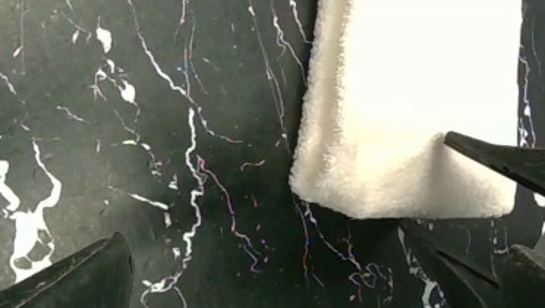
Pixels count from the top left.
Prompt: Which is the more faraway one, the spot at pixel [249, 203] or the spot at pixel [520, 241]?
[1] the spot at pixel [520, 241]
[2] the spot at pixel [249, 203]
Response: [1] the spot at pixel [520, 241]

Prompt: From where this photo was taken, how far away is the spot at pixel [46, 163]?
[1] 9.3 inches
[2] 37.0 inches
[3] 23.3 inches
[4] 14.7 inches
Response: [1] 9.3 inches

Prompt: If I'm looking through this camera, how far away is the spot at pixel [195, 72]?
[1] 10.6 inches
[2] 5.3 inches
[3] 15.1 inches
[4] 7.5 inches
Response: [1] 10.6 inches

Prompt: Range to the spot at pixel [192, 125]?
[1] 10.7 inches
[2] 7.3 inches
Response: [1] 10.7 inches

Prompt: How far off is the spot at pixel [520, 241] from the spot at pixel [19, 299]?
[1] 8.3 inches
[2] 15.9 inches
Response: [2] 15.9 inches

Prompt: How far back from the lens is the spot at pixel [523, 6]?
[1] 8.4 inches
[2] 31.9 inches
[3] 4.3 inches
[4] 16.4 inches
Response: [4] 16.4 inches

Prompt: Looking at this photo, what's the depth of the spot at pixel [19, 299]?
[1] 4.2 inches
[2] 8.1 inches
Response: [1] 4.2 inches

